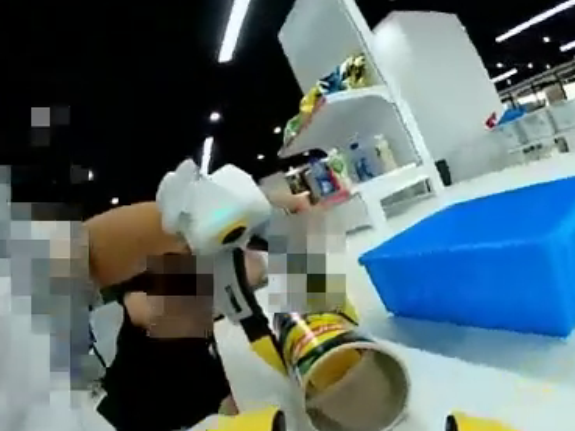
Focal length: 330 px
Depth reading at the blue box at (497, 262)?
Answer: roughly 17.0 centimetres
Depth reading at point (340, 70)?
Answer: roughly 128.6 centimetres
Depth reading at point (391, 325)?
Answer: roughly 30.8 centimetres
